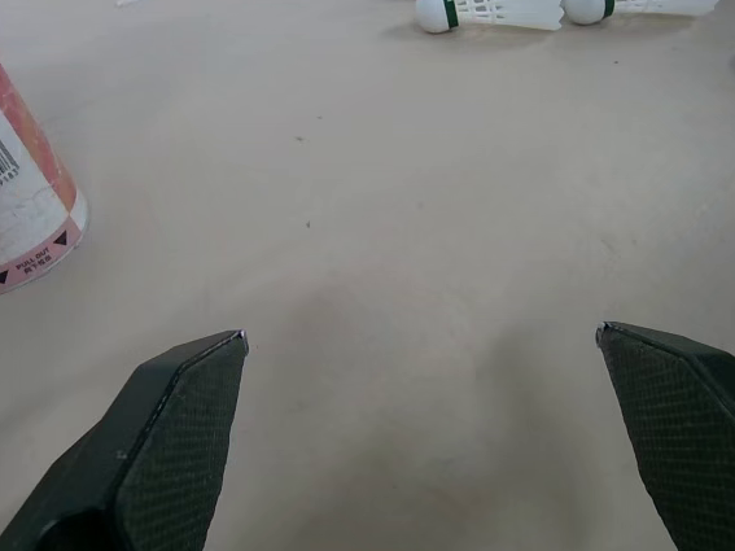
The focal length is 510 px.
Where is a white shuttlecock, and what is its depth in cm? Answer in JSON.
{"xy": [524, 13], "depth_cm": 27.9}
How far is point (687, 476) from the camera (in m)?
0.072
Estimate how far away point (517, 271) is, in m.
0.160
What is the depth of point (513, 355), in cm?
13.8
